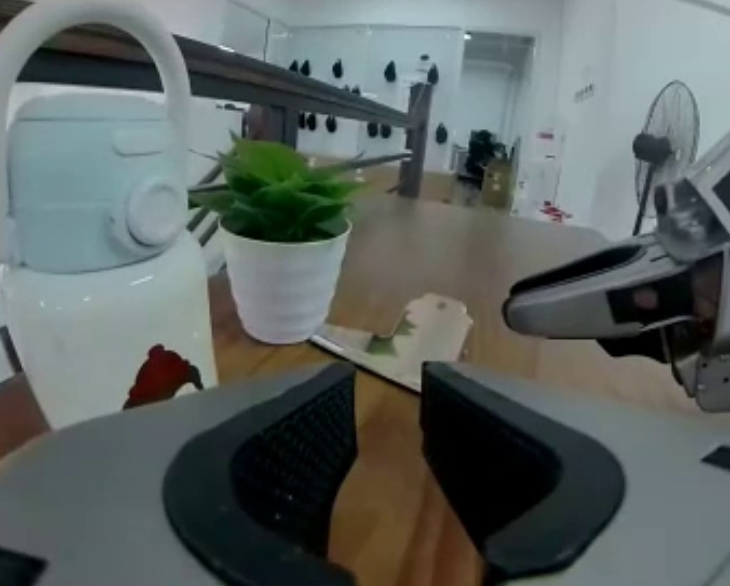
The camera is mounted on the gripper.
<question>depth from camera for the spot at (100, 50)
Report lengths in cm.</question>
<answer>About 23.9 cm</answer>
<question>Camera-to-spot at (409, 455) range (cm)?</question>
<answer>About 20.4 cm</answer>
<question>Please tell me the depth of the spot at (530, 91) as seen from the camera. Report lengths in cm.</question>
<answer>About 287.2 cm</answer>
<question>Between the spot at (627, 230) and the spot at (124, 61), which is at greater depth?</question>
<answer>The spot at (627, 230)</answer>
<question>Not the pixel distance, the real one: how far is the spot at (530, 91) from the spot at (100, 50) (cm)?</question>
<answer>About 391.4 cm</answer>
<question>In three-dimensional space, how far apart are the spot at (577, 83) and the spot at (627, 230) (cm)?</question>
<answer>About 142.2 cm</answer>
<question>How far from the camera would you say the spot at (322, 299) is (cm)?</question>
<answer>About 27.4 cm</answer>
